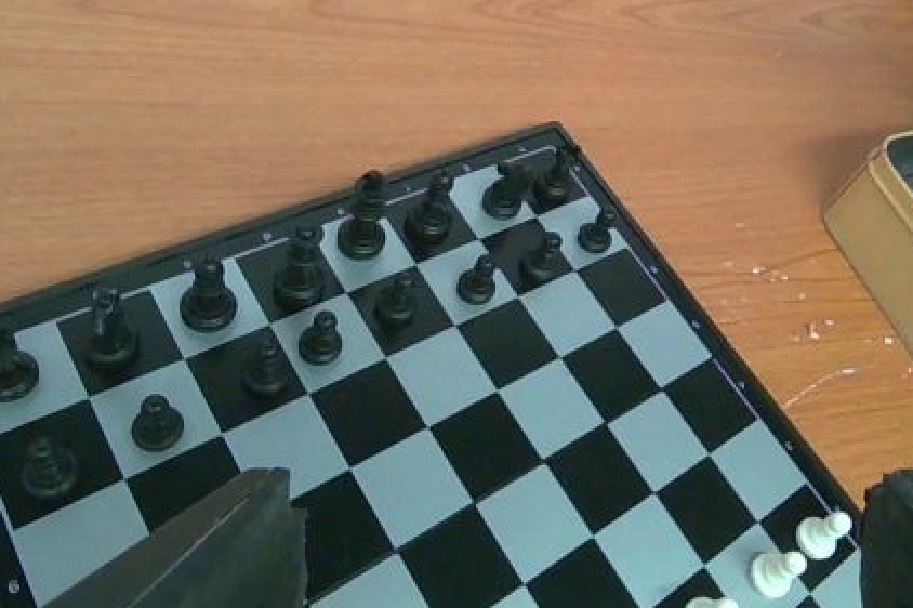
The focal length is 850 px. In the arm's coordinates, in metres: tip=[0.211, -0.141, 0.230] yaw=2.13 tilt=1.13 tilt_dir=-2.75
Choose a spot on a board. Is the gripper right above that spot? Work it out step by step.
Board: at (533, 468)
Going straight down, the gripper lands: below the image
Offset right in the image ≈ 0.051 m
Offset up in the image ≈ 0.089 m
Image right, in the arm's axes = (cos(yaw), sin(yaw)) = (cos(2.13), sin(2.13)) = (-0.531, 0.848)
Image up, in the arm's axes = (-sin(yaw), cos(yaw)) = (-0.848, -0.531)
Move = offset right × image right + offset up × image up = 0.051 × (-0.531, 0.848) + 0.089 × (-0.848, -0.531) = (-0.103, -0.004) m
New position = tip + move = (0.211, -0.141) + (-0.103, -0.004) = (0.108, -0.145) m
Distance to move = √((-0.103)² + (-0.004)²) = 0.103 m
Lined up (within 0.02 m)? 0.103 ≥ 0.02, so no
